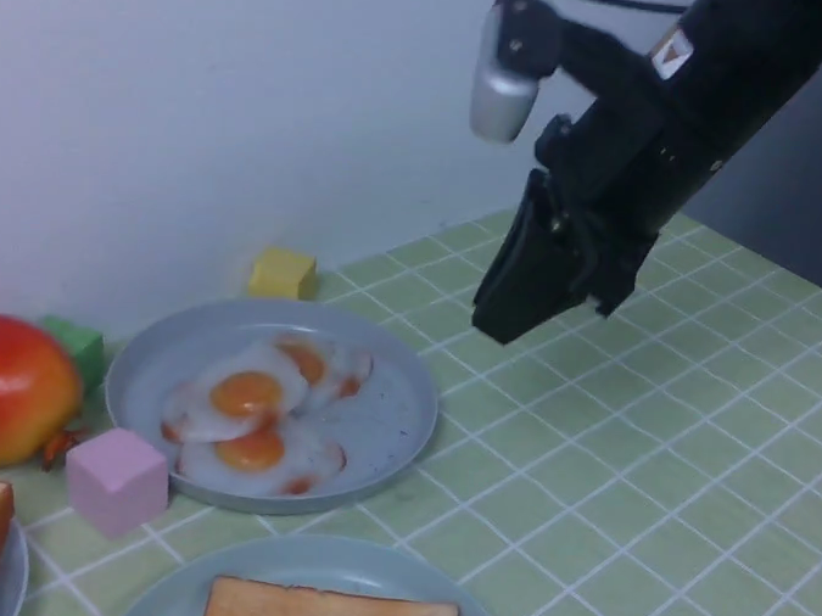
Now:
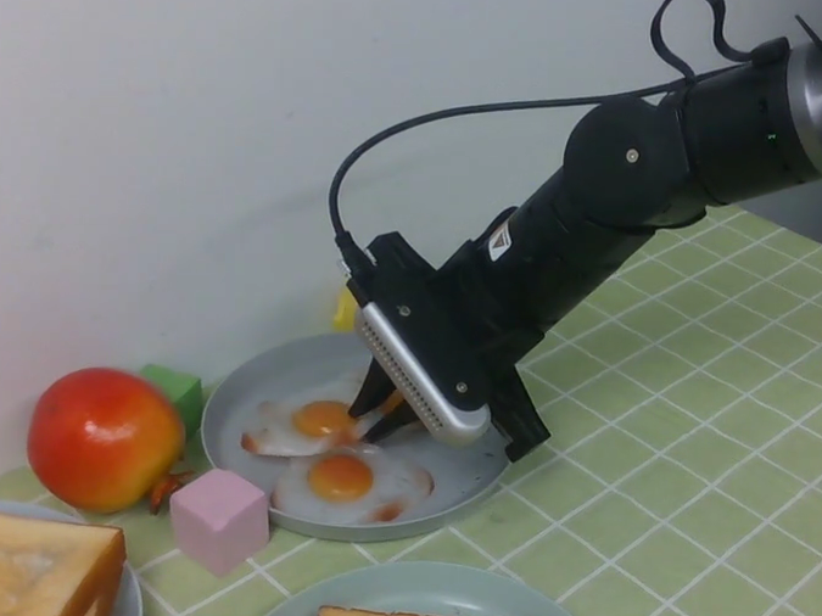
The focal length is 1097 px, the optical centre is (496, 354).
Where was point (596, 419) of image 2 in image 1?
[509, 403]
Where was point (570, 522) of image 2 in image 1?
[477, 504]
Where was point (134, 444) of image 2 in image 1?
[29, 396]
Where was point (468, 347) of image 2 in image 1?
moved
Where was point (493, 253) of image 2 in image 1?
moved
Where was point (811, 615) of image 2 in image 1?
[708, 608]
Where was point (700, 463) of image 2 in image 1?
[610, 452]
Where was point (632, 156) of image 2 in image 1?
moved
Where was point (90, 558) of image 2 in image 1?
out of view
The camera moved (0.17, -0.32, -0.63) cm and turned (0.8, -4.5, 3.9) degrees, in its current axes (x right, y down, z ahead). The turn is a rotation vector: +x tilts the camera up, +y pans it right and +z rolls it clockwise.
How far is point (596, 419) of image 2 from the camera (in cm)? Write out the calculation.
Match in image 1: (509, 403)
Lens distortion: small
Without the rotation = (509, 403) rotated by (-0.8, 4.5, -3.9) degrees = (599, 415)
Parallax in y = 415 - 419 = -4 px, too small to triangulate
Depth by eye ≈ 73.8 cm
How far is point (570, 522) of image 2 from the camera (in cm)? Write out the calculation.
Match in image 1: (477, 504)
Lens distortion: small
Without the rotation = (477, 504) rotated by (-0.8, 4.5, -3.9) degrees = (574, 518)
Parallax in x = 574 - 570 = 4 px, too small to triangulate
Depth by eye ≈ 64.7 cm
